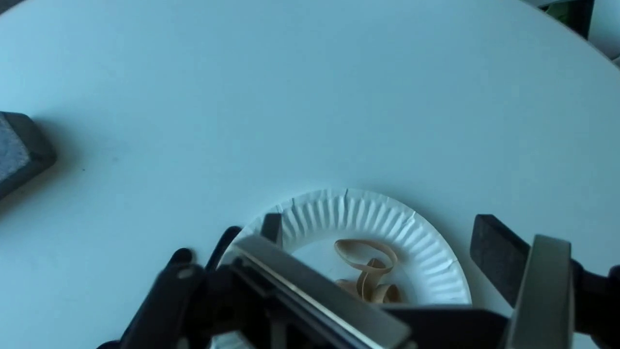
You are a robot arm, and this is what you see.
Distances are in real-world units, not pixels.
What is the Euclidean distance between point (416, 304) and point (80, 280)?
30.3 cm

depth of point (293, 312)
8.7 cm

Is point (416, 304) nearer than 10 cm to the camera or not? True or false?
false

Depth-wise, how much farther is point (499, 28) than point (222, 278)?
19.5 cm

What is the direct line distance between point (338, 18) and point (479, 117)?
14.9 cm

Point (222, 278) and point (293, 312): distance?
3.1 cm

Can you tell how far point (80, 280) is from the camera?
32.3 cm

